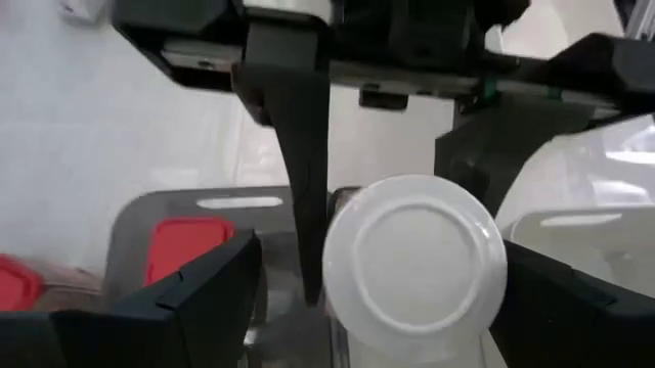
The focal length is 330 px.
(1) From where this photo was taken, how far away is the white lid? In millimeters, please.
Solution: 74 millimeters
(2) I need to line up with the white lid. How far sideways? In millimeters, please.
Solution: right 9 millimeters
